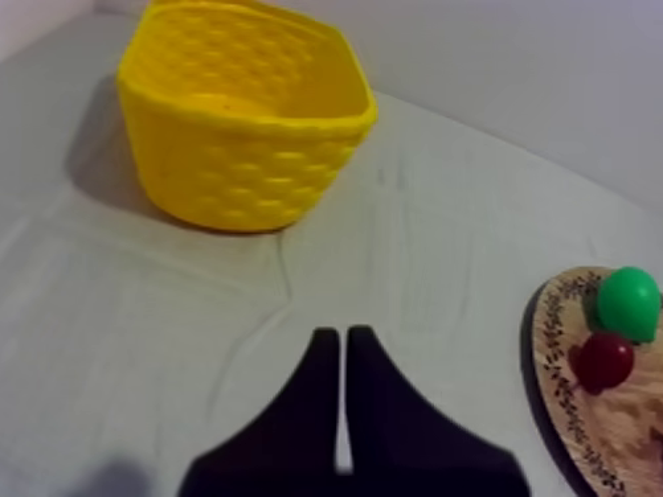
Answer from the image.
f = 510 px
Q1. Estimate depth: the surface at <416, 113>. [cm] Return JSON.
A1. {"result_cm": 68}

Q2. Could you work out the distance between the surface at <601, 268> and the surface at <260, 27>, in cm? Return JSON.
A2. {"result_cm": 45}

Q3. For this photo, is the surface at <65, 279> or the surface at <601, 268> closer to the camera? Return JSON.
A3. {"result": "surface at <65, 279>"}

